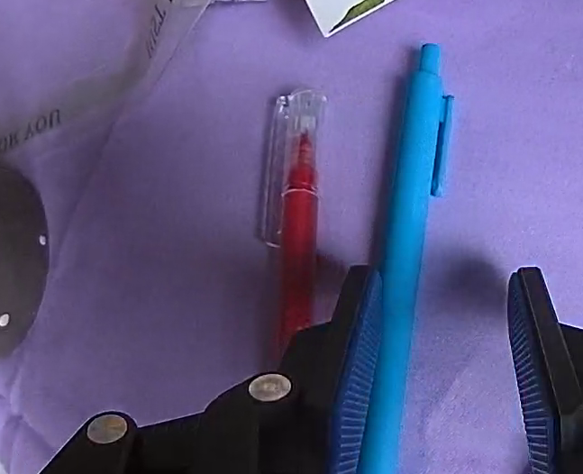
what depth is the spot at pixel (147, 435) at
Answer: Around 86 mm.
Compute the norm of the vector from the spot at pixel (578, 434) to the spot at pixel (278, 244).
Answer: 97 mm or so.
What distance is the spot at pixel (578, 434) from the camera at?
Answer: Its depth is about 70 mm.
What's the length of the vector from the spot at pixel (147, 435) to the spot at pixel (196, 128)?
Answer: Approximately 110 mm.
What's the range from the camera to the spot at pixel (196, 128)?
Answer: The spot at pixel (196, 128) sits about 174 mm away.
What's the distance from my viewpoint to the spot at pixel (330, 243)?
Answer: Close to 149 mm.
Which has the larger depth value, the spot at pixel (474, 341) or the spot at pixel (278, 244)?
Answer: The spot at pixel (278, 244) is the farther one.
